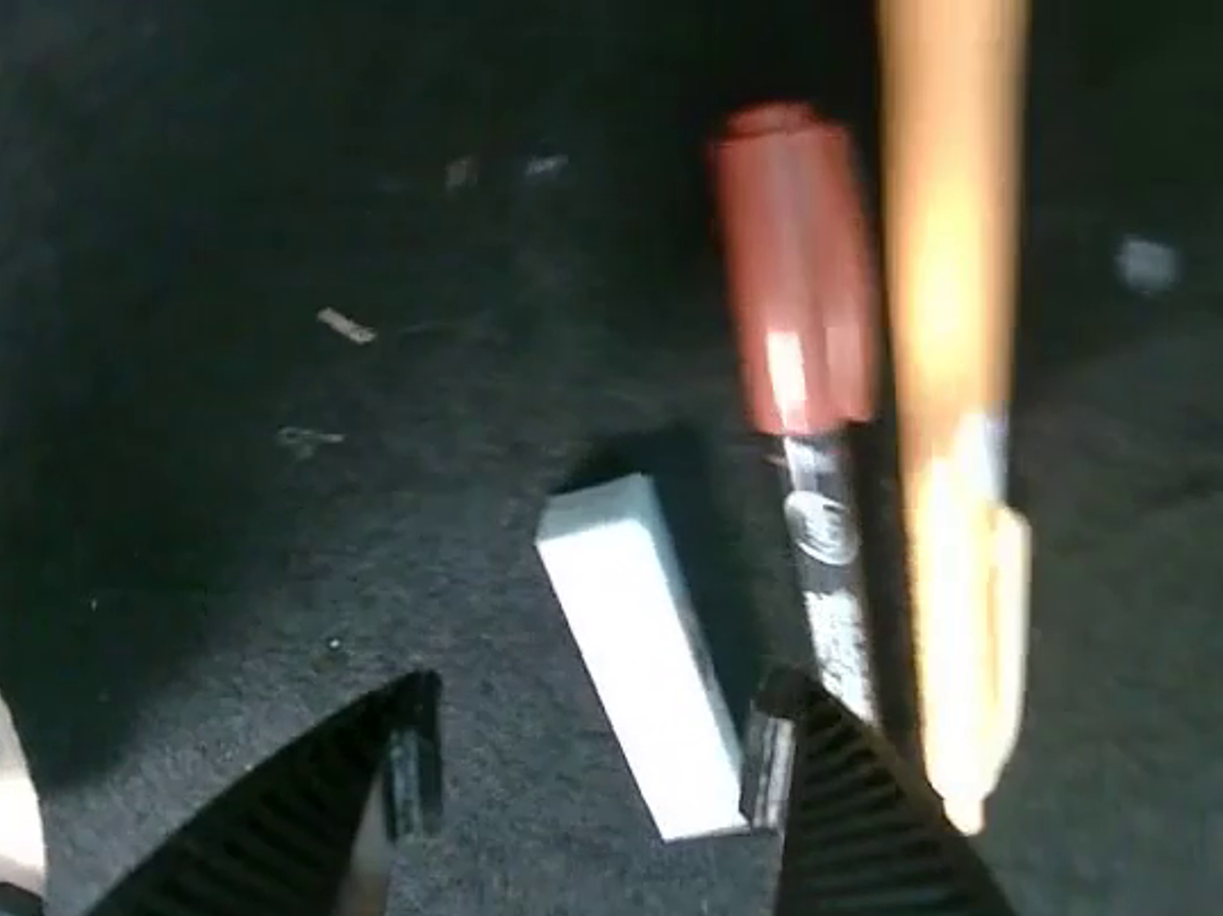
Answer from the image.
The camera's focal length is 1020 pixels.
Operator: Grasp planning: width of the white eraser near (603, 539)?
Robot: approximately 1.9 cm
